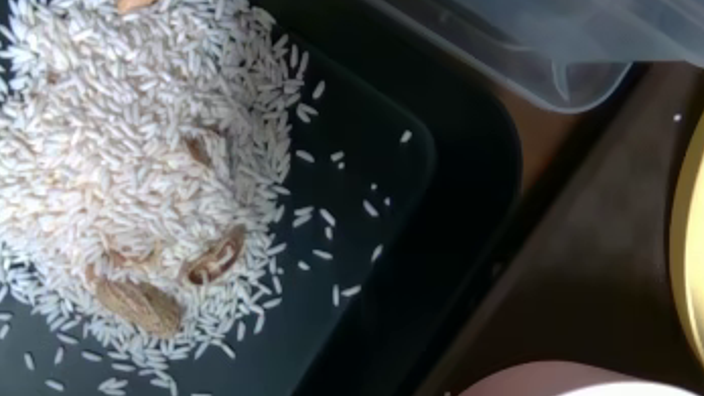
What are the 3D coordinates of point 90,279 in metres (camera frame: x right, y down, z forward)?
(-0.079, 0.024, 0.192)

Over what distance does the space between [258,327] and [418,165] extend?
0.074m

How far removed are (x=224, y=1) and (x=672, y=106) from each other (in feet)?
0.496

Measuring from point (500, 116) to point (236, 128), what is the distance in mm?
76

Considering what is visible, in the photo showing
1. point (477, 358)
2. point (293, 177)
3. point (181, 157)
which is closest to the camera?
point (181, 157)

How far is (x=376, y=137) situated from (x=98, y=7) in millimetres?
90

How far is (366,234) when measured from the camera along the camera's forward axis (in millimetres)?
215

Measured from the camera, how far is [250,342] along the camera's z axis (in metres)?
0.212

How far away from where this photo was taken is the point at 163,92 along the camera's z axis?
7.27 inches

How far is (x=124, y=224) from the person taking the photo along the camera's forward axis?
18.5 centimetres

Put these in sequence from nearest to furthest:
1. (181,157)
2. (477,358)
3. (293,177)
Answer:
(181,157) → (293,177) → (477,358)

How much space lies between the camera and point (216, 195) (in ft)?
0.641

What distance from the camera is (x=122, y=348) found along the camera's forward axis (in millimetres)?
202

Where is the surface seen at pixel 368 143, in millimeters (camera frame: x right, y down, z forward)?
(5, -17, 211)

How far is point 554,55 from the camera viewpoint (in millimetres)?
214

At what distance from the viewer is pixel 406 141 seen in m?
0.214

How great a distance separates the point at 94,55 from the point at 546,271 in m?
0.160

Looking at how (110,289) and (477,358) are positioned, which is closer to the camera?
(110,289)

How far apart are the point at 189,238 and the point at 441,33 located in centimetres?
9.8

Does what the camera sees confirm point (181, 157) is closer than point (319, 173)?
Yes

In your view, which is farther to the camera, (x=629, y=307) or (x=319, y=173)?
(x=629, y=307)

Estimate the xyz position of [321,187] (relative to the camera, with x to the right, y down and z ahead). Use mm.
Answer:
(-10, -3, 210)

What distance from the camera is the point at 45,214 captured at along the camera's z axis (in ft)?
0.600
